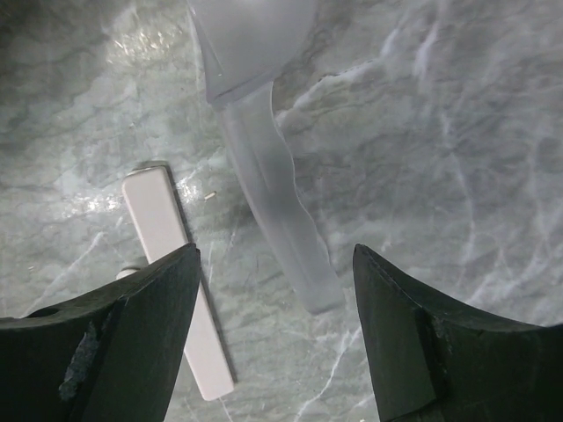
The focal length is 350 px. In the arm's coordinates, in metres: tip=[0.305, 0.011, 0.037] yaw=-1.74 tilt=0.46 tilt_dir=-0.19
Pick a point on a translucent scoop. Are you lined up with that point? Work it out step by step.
Translucent scoop: pixel (249, 37)
Spot straight below the gripper: (277, 223)
Error right in the picture ≈ -0.009 m
Error up in the picture ≈ 0.085 m
Picture right, in the arm's axes = (cos(yaw), sin(yaw)) = (cos(-1.74), sin(-1.74)) = (-0.168, -0.986)
Picture up, in the arm's axes = (-sin(yaw), cos(yaw)) = (0.986, -0.168)
Move = error right * picture right + error up * picture up = -0.009 * (-0.168, -0.986) + 0.085 * (0.986, -0.168) = (0.085, -0.005) m
Goal = tip + move = (0.305, 0.011) + (0.085, -0.005) = (0.390, 0.006) m
Length of the move = sqrt(0.085^2 + (-0.005)^2) = 0.085 m
Lined up (within 0.02 m)? 0.085 >= 0.02, so no
